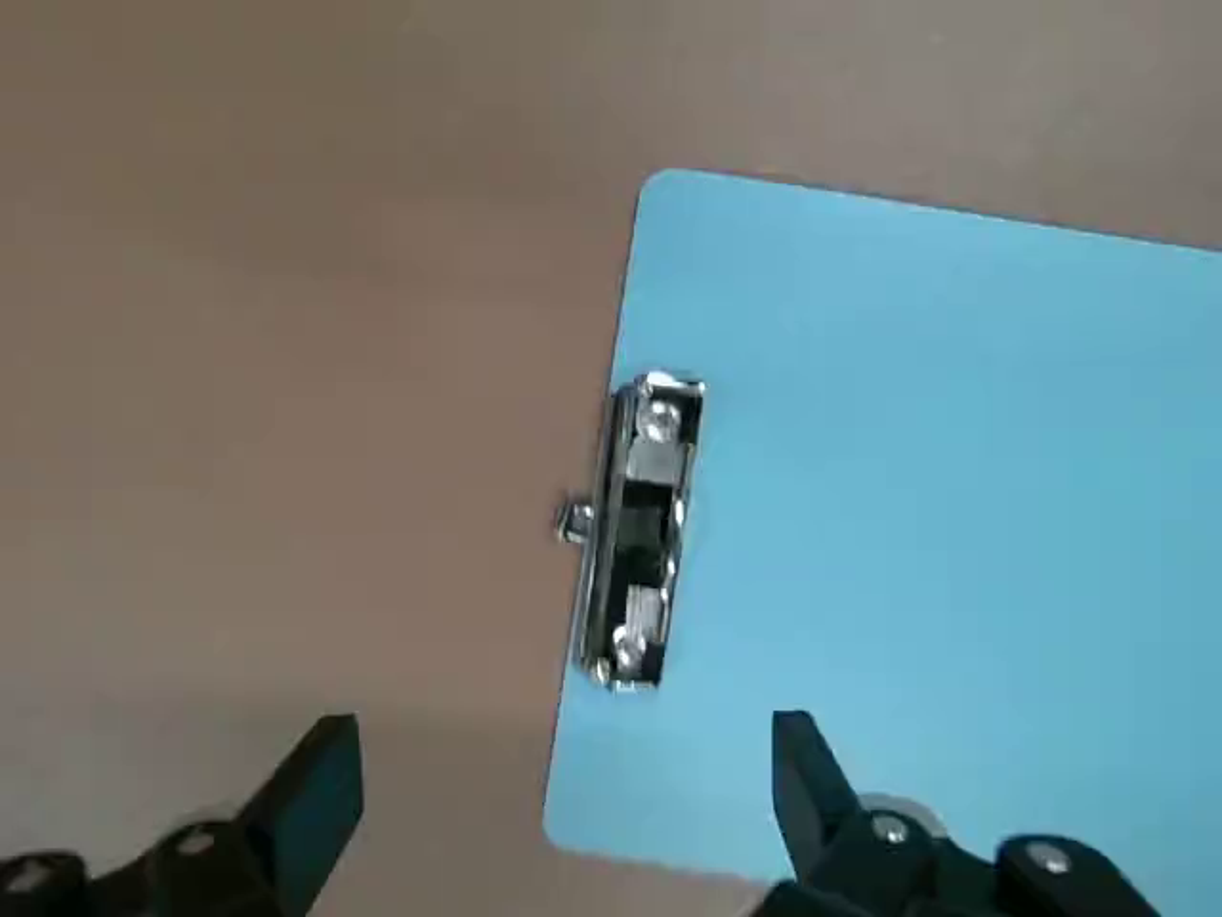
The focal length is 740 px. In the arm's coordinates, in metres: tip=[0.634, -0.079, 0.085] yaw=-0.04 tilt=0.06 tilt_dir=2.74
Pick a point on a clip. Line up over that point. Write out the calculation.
Clip: at (638, 530)
Going straight down, the gripper lands at: (599, 618)
Error right in the image: about 0.012 m
Error up in the image: about 0.027 m
Image right, in the arm's axes = (cos(yaw), sin(yaw)) = (cos(-0.04), sin(-0.04)) = (0.999, -0.040)
Image up, in the arm's axes = (-sin(yaw), cos(yaw)) = (0.040, 0.999)
Move = error right * image right + error up * image up = 0.012 * (0.999, -0.040) + 0.027 * (0.040, 0.999) = (0.013, 0.026) m
Goal = tip + move = (0.634, -0.079) + (0.013, 0.026) = (0.647, -0.053) m
Distance to move = sqrt(0.013^2 + 0.026^2) = 0.029 m
Lined up before the move (within 0.02 m)? 0.029 >= 0.02, so no
